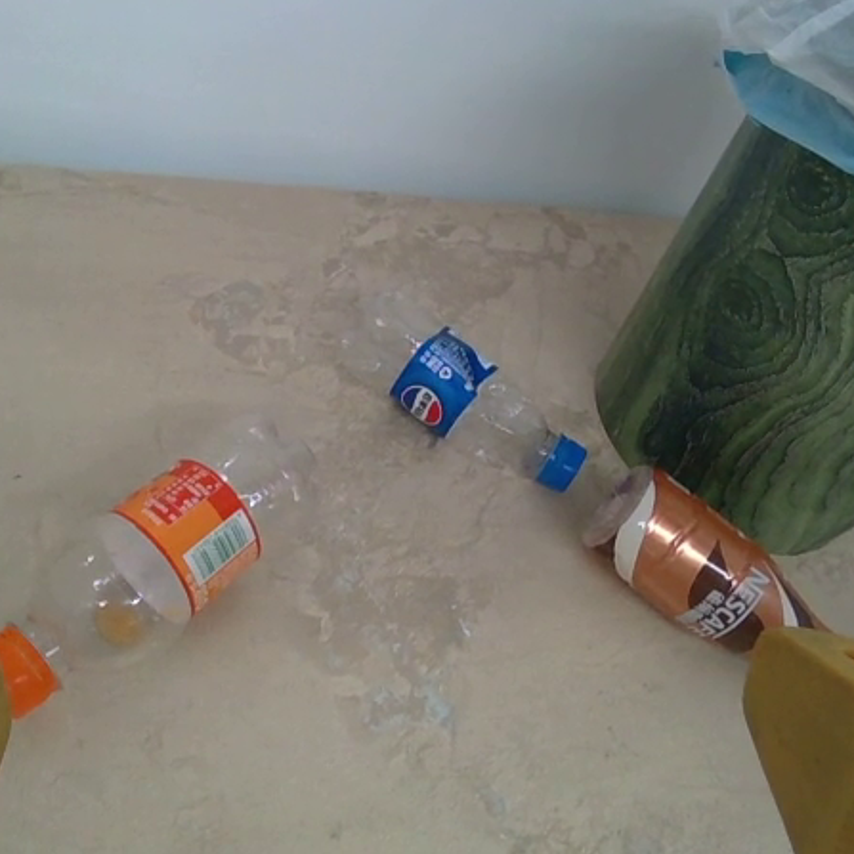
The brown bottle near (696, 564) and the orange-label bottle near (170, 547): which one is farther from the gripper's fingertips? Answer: The brown bottle.
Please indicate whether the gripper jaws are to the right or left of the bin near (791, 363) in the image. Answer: Left.
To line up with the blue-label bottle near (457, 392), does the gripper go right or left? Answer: Right.
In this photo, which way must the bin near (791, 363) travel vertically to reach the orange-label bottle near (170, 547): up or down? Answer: Down.
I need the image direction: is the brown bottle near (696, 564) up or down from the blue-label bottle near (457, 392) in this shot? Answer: Down.
